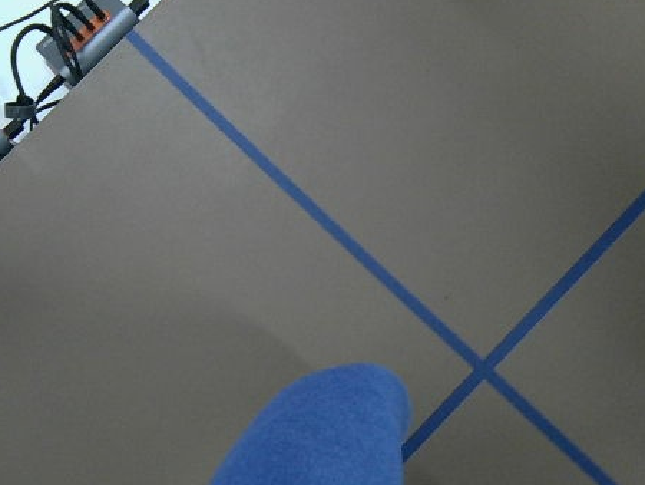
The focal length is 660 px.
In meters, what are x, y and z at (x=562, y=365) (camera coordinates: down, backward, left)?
(0.093, -0.509, -0.180)

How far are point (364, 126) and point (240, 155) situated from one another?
0.104 metres

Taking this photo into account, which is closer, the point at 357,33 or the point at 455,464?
the point at 455,464

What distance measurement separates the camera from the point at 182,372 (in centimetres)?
51.3

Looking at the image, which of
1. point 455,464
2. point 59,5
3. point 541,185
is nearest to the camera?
point 455,464

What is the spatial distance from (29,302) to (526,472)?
1.345 feet

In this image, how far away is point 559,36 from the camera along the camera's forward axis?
555 millimetres

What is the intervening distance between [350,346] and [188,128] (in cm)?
22.2

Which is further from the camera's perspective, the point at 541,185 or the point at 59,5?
the point at 59,5

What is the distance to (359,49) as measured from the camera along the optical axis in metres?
0.556

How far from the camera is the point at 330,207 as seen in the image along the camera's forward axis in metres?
0.534

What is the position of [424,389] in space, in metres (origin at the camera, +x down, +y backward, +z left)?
(0.112, -0.508, -0.078)

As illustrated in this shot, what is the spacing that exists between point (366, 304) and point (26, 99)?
0.358 metres

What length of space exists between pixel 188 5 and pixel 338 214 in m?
0.222

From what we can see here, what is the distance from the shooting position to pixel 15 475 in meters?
0.500

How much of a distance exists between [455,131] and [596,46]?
13.1 cm

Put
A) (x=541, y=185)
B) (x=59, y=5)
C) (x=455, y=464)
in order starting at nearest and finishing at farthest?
(x=455, y=464), (x=541, y=185), (x=59, y=5)

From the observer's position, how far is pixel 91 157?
54.4 centimetres

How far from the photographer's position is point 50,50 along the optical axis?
64.4 cm

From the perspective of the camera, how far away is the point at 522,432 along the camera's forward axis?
501mm

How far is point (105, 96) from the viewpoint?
553 millimetres

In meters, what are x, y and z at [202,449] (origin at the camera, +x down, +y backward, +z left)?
(0.161, -0.502, 0.093)

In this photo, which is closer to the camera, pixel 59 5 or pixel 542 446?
pixel 542 446
